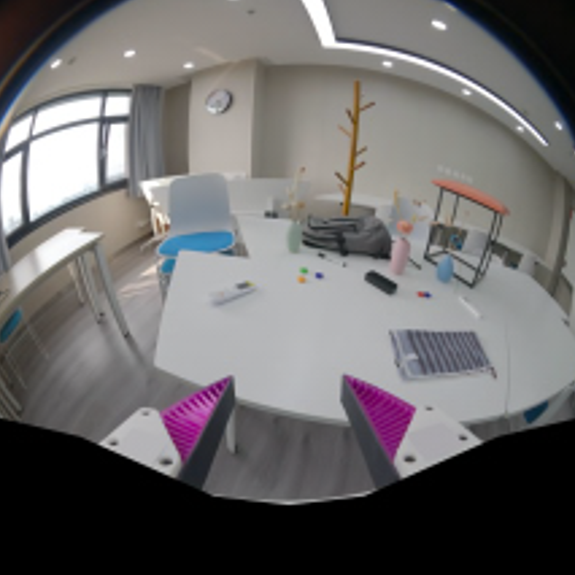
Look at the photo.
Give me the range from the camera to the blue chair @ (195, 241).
about 1280 millimeters
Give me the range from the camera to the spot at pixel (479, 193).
about 735 millimeters
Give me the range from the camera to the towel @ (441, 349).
about 552 millimeters
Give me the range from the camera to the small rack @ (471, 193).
about 754 millimeters
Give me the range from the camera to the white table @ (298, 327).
about 631 millimeters
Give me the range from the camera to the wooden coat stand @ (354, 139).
about 1289 millimeters
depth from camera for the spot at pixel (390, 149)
about 2364 millimeters
